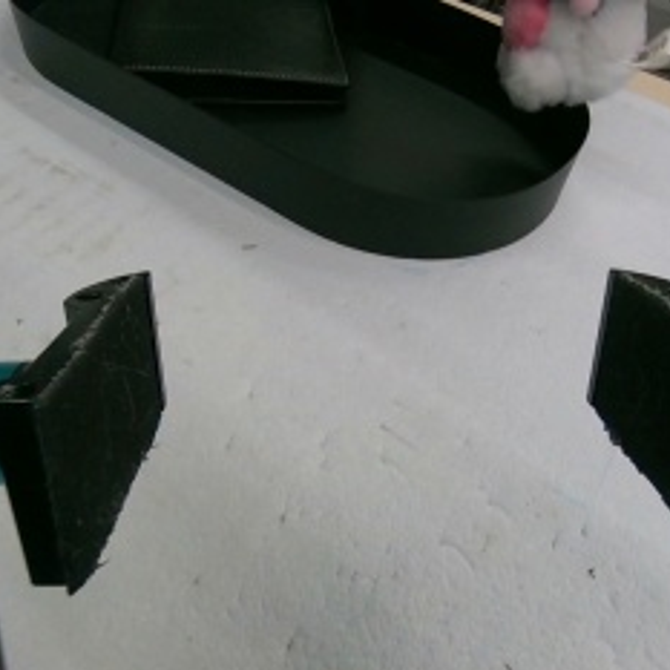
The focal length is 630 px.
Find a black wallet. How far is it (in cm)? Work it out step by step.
Location: (228, 50)
Edges: (110, 51), (340, 51)
Apparent size = 340 − 110 = 230 px
True size ≈ 11.0 cm
Distance from the camera = focal length × true size / apparent size = 630 × 11.0 / 230 = 30.1 cm
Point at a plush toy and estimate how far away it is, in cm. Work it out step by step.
Location: (570, 38)
Edges: (498, 54), (636, 54)
Apparent size = 636 − 498 = 138 px
True size ≈ 5.4 cm
Distance from the camera = focal length × true size / apparent size = 630 × 5.4 / 138 = 24.7 cm
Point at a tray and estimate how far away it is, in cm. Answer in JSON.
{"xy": [418, 173], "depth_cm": 27.8}
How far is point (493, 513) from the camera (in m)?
0.18
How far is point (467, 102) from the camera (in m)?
0.32
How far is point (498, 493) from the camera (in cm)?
18.6
